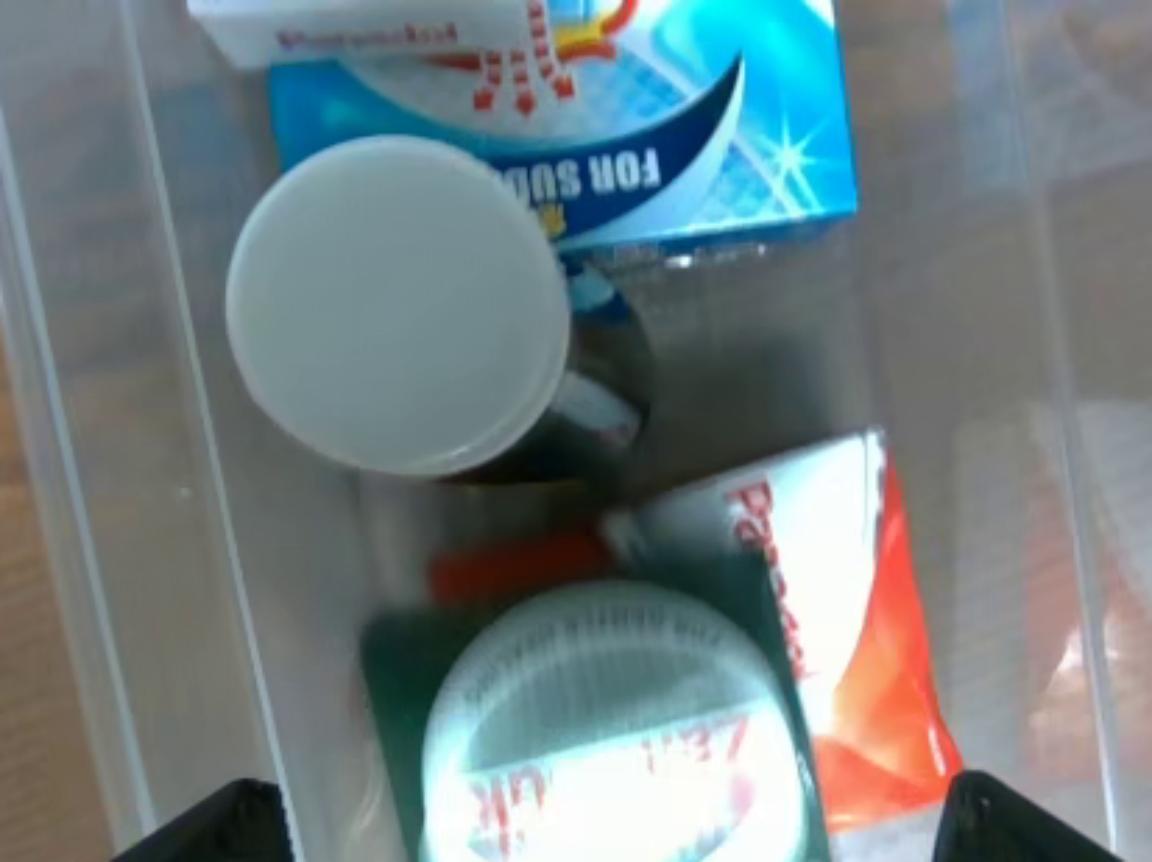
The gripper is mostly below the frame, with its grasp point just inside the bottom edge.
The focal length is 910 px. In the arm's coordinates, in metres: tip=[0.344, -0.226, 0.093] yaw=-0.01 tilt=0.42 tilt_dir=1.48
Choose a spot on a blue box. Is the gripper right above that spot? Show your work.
Blue box: pixel (659, 121)
Where the gripper would land: (575, 738)
Error right in the image ≈ 0.015 m
Error up in the image ≈ 0.098 m
Image right, in the arm's axes = (cos(yaw), sin(yaw)) = (cos(-0.01), sin(-0.01)) = (1.000, -0.010)
Image up, in the arm's axes = (-sin(yaw), cos(yaw)) = (0.010, 1.000)
Move = error right * image right + error up * image up = 0.015 * (1.000, -0.010) + 0.098 * (0.010, 1.000) = (0.016, 0.098) m
Target = tip + move = (0.344, -0.226) + (0.016, 0.098) = (0.360, -0.128) m
Distance to move = sqrt(0.016^2 + 0.098^2) = 0.099 m
Lined up (within 0.02 m)? 0.099 >= 0.02, so no
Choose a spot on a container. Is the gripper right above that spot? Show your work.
Container: pixel (1013, 319)
Where the gripper would land: (575, 738)
Error right in the image ≈ 0.096 m
Error up in the image ≈ 0.071 m
Image right, in the arm's axes = (cos(yaw), sin(yaw)) = (cos(-0.01), sin(-0.01)) = (1.000, -0.010)
Image up, in the arm's axes = (-sin(yaw), cos(yaw)) = (0.010, 1.000)
Move = error right * image right + error up * image up = 0.096 * (1.000, -0.010) + 0.071 * (0.010, 1.000) = (0.097, 0.070) m
Target = tip + move = (0.344, -0.226) + (0.097, 0.070) = (0.441, -0.156) m
Distance to move = sqrt(0.097^2 + 0.070^2) = 0.120 m
Lined up (within 0.02 m)? 0.120 >= 0.02, so no
